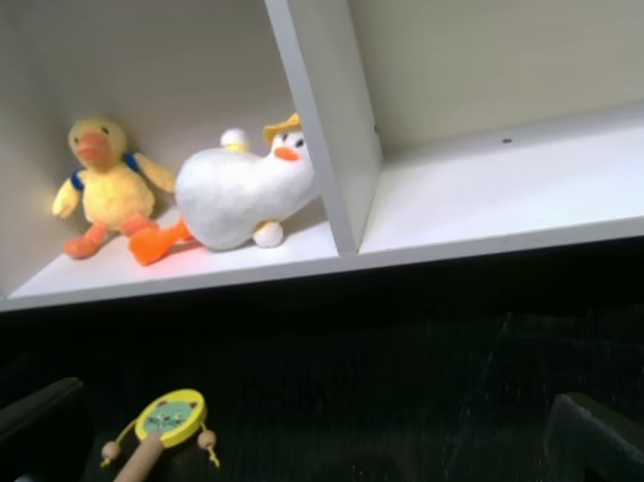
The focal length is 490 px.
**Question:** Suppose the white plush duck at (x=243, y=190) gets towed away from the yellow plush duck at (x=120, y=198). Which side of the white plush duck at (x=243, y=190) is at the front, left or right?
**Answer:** Right

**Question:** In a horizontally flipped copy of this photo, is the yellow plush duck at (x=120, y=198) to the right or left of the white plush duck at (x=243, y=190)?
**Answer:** Right

